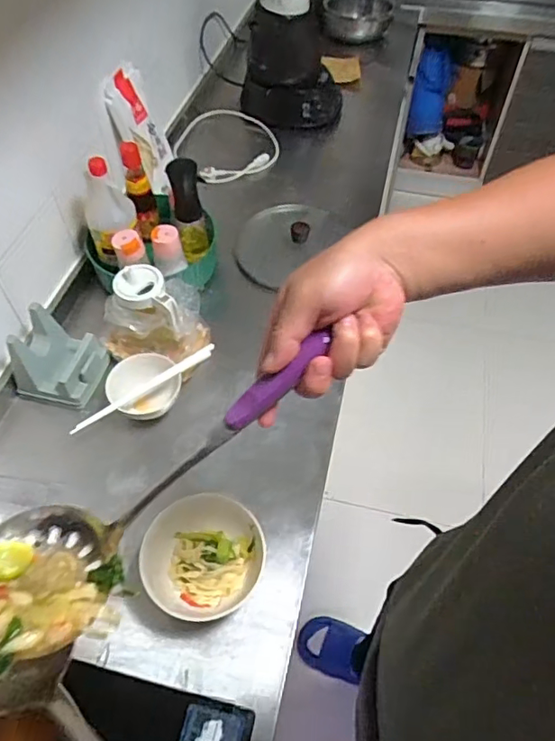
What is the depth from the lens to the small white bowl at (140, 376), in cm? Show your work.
Edge pixels: (104, 387), (181, 387)
Real size parallel to the image plane ≈ 12.8 cm
Size in pixels = 181 - 104 = 77 px
Focal length ≈ 540 px
Distance = focal length * real size / size in pixels = 540 * 12.8 / 77 = 89.8 cm
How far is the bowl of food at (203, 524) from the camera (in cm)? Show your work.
Edge pixels: (202, 493), (202, 622)
Real size parallel to the image plane ≈ 17.1 cm
Size in pixels = 622 - 493 = 129 px
Distance = focal length * real size / size in pixels = 540 * 17.1 / 129 = 71.6 cm
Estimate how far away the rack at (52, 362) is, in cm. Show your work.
Edge pixels: (7, 337), (97, 388)
Real size parallel to the image plane ≈ 17.1 cm
Size in pixels = sqrt((97 - 7)^2 + (388 - 337)^2) = 103 px
Distance = focal length * real size / size in pixels = 540 * 17.1 / 103 = 89.7 cm
